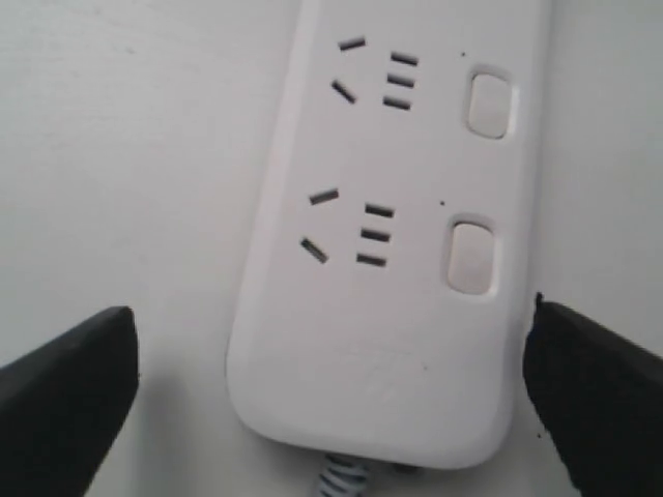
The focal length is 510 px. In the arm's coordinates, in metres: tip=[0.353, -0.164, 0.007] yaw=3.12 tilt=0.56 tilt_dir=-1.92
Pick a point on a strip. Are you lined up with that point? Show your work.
Strip: at (394, 268)
Spot straight below the gripper: (336, 361)
Gap right in the image: about 0.016 m
Gap up in the image: about 0.022 m
Image right, in the arm's axes = (cos(yaw), sin(yaw)) = (cos(3.12), sin(3.12)) = (-1.000, 0.022)
Image up, in the arm's axes = (-sin(yaw), cos(yaw)) = (-0.022, -1.000)
Move = gap right * image right + gap up * image up = 0.016 * (-1.000, 0.022) + 0.022 * (-0.022, -1.000) = (-0.016, -0.022) m
New position = tip + move = (0.353, -0.164) + (-0.016, -0.022) = (0.337, -0.186) m
Distance to move = sqrt((-0.016)^2 + (-0.022)^2) = 0.027 m
Lined up (within 0.02 m)? 0.027 >= 0.02, so no
